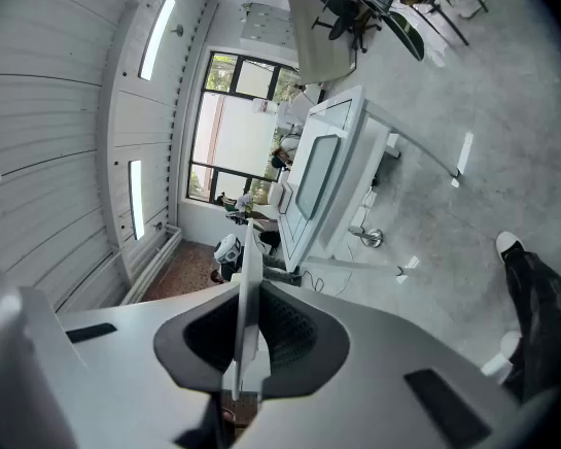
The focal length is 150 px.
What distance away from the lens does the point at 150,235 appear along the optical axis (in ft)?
9.178

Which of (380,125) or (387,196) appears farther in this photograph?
(387,196)

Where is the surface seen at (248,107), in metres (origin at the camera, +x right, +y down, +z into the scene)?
(-0.647, -2.577, 2.838)

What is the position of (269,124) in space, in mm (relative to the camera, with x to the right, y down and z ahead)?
(-209, -2255, 3085)

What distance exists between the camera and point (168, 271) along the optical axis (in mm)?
2955

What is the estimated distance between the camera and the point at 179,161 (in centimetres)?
287.6

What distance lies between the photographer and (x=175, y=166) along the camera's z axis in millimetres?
2872

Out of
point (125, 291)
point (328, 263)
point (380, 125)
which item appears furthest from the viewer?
point (125, 291)

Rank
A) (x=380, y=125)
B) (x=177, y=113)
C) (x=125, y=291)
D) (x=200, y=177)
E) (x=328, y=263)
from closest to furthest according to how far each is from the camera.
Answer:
(x=380, y=125), (x=328, y=263), (x=125, y=291), (x=177, y=113), (x=200, y=177)

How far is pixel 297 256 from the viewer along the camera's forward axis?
2.312ft

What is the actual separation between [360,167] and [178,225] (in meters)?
4.400

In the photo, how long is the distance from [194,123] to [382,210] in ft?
12.638

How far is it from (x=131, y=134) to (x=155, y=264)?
2472 millimetres

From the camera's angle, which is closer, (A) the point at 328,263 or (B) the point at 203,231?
(A) the point at 328,263

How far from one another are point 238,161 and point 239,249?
2.297 meters

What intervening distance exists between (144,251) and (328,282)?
11.492ft

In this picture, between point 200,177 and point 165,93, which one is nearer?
point 165,93

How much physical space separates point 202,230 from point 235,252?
2350 mm

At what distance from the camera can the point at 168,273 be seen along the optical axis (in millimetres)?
2912

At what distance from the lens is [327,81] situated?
2344 mm

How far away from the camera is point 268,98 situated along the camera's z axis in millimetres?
2794

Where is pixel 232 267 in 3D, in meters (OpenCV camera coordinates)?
(-0.680, 0.621, 2.129)

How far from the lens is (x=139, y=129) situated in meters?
1.546
